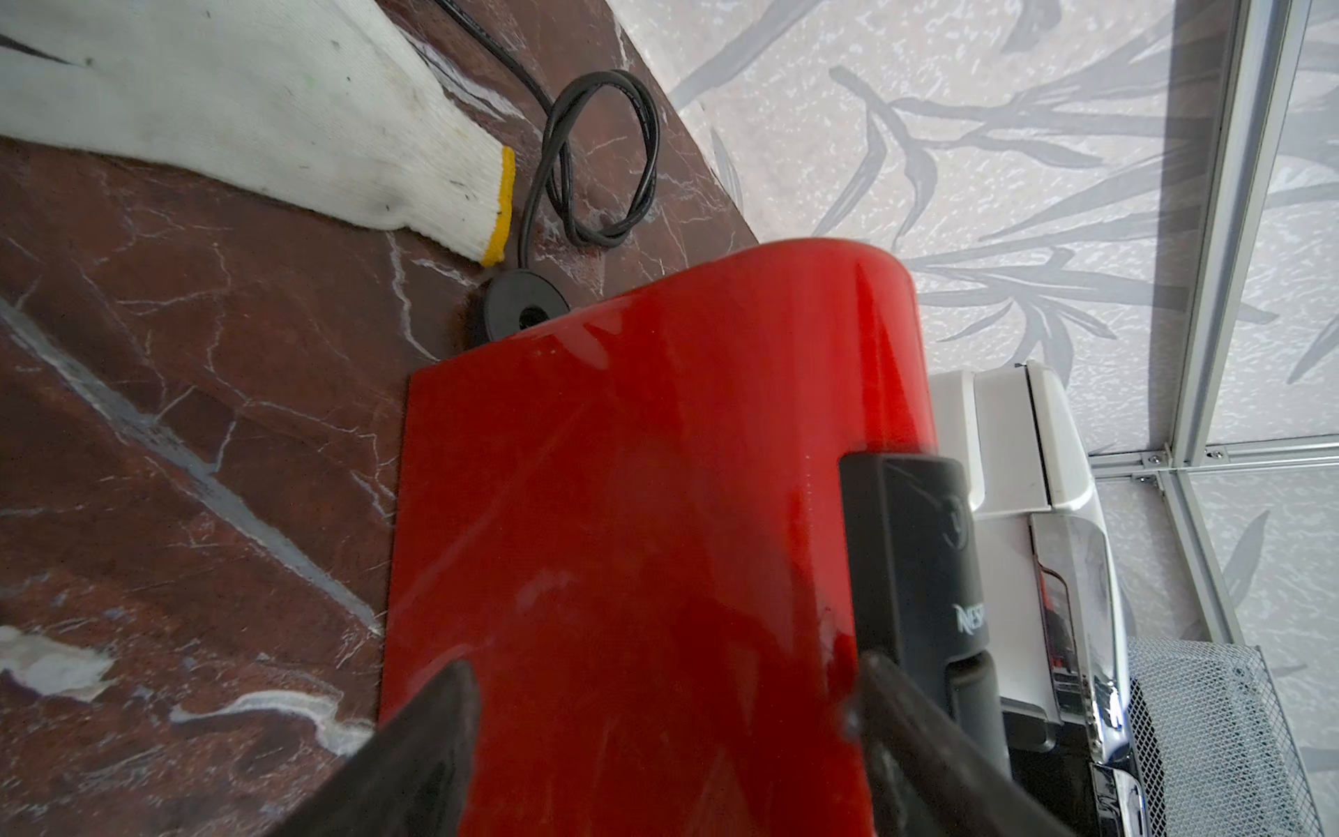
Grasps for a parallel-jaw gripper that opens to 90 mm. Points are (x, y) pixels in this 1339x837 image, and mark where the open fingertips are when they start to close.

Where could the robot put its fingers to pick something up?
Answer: [[550, 78], [577, 152]]

